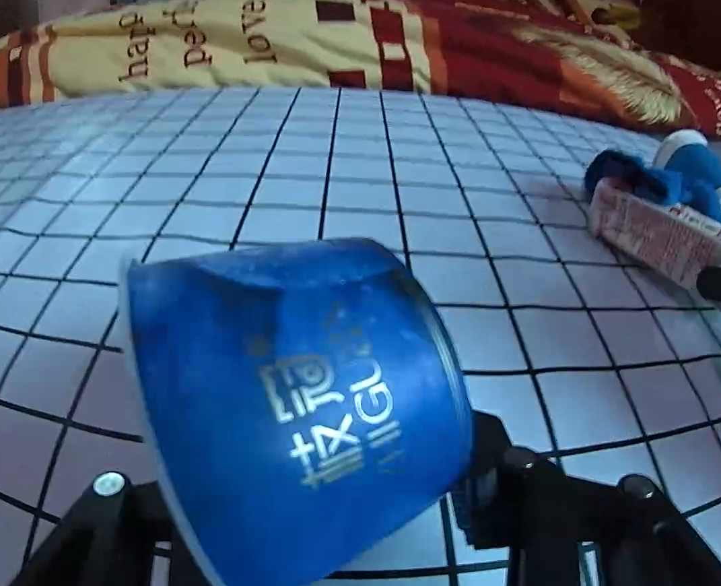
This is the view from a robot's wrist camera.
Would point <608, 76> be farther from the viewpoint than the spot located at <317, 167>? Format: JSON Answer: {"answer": true}
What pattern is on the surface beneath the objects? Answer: A black grid on white
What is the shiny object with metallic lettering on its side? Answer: A blue paper cup
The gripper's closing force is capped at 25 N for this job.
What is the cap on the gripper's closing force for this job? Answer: The closing force is capped at 25 N.
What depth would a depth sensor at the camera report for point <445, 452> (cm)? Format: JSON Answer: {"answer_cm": 7.5}
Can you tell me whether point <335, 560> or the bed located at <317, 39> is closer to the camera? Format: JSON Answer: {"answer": "point <335, 560>"}
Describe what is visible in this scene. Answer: A blue cup with metallic lettering is tilted between the dark jaws of a gripper, above a white surface with a black grid. A few blue, white and pinkish items lie off to the right. Across the back is a red and yellow fabric printed with words and a feather design.
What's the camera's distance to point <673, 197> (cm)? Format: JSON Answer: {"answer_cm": 20.3}
